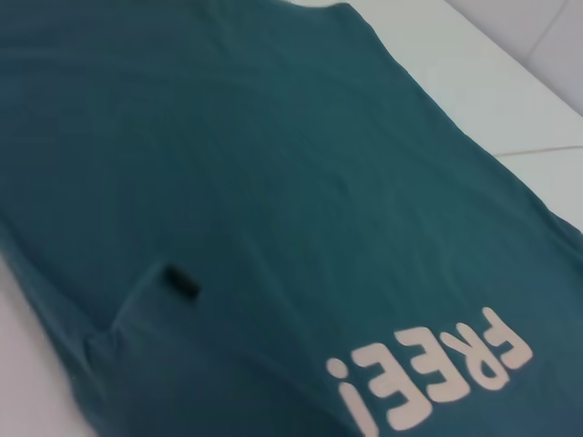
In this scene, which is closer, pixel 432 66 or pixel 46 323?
pixel 46 323

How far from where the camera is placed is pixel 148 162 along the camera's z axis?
0.41 meters

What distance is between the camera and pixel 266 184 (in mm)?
439

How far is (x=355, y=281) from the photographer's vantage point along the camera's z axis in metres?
0.40

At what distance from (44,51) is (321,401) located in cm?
35.5

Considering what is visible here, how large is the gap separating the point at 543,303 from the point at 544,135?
35.3 centimetres

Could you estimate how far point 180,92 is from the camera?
48.8 centimetres

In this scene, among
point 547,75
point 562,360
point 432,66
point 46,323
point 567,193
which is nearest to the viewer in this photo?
point 46,323

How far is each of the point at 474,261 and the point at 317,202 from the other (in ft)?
0.47

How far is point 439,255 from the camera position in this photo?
45.5cm

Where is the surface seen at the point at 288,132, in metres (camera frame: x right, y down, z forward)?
(0.003, -0.082, 0.504)

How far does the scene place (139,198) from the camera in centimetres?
37.8

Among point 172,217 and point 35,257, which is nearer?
point 35,257

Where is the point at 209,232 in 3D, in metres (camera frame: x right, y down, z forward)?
(-0.052, 0.007, 0.378)

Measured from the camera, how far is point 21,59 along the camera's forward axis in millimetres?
440

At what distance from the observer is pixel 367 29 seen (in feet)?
2.37

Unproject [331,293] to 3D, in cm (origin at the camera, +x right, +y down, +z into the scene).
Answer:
(3.1, 4.9, 37.8)

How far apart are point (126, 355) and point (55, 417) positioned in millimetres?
44

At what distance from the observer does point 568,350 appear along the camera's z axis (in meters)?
0.43

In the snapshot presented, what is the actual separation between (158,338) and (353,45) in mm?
501

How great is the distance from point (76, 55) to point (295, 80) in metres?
0.21

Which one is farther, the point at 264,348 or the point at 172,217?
the point at 172,217

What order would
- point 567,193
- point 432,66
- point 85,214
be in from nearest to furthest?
point 85,214, point 567,193, point 432,66
